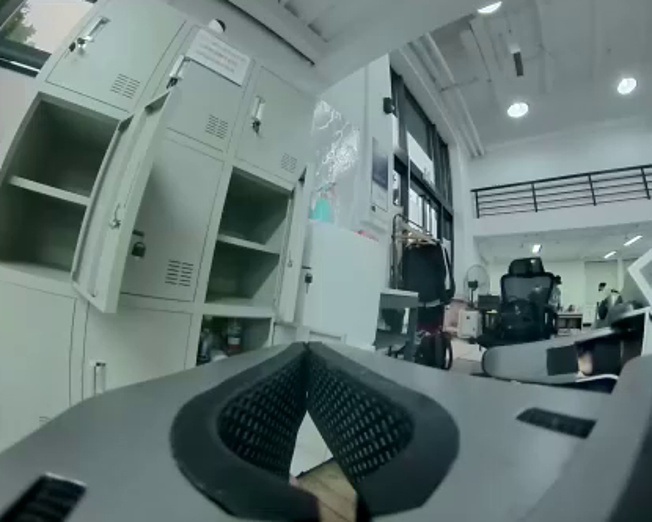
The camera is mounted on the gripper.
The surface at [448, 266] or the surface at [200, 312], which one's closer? the surface at [200, 312]
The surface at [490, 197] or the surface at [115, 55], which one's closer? the surface at [115, 55]
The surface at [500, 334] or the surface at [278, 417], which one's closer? the surface at [278, 417]
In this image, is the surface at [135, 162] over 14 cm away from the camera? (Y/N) Y
